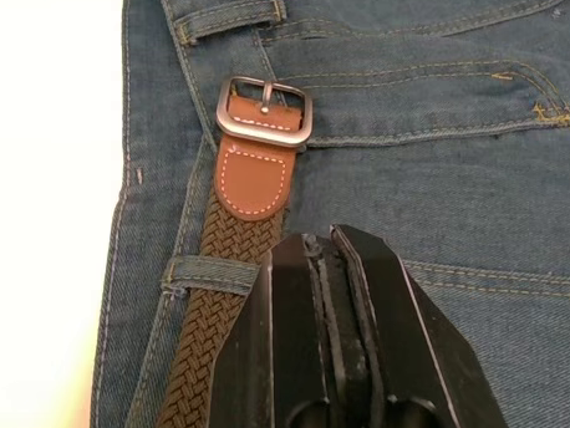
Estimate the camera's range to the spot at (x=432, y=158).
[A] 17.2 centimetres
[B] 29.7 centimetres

A

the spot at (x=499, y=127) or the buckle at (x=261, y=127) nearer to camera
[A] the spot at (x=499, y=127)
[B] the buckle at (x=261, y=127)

B

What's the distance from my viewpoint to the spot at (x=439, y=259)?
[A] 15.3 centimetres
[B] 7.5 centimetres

A

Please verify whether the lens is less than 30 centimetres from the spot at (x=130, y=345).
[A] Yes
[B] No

A

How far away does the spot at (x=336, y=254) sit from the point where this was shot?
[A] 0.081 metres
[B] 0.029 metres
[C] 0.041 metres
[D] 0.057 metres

A

